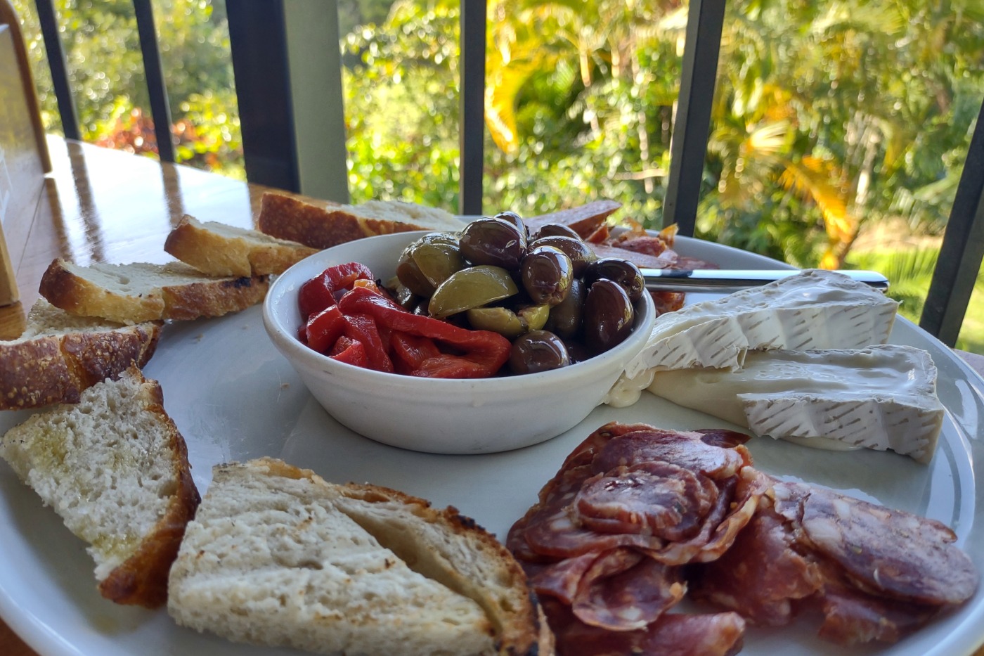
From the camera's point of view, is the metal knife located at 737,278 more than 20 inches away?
no
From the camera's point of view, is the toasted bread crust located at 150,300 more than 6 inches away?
yes
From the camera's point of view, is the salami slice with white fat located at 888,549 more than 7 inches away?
yes
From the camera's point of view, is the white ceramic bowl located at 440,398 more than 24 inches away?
no
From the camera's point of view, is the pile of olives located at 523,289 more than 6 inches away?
yes
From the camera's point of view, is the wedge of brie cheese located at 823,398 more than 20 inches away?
no
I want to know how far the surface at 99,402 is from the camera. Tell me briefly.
About 12.9 inches from the camera.
